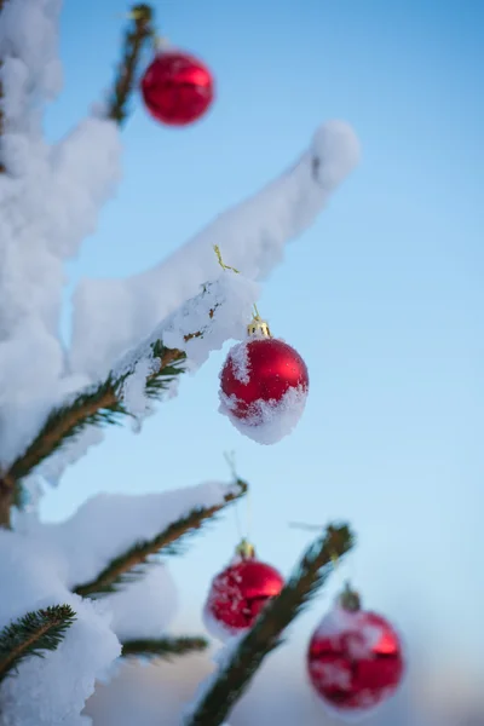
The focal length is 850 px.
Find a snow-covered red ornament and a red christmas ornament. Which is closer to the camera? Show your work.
Snow-covered red ornament: at (355, 658), depth ≈ 58.5 cm
Red christmas ornament: at (264, 385), depth ≈ 47.2 cm
Comparison: 47.2 < 58.5
Answer: red christmas ornament
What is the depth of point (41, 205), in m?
0.74
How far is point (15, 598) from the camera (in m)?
0.49
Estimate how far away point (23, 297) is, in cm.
71.1
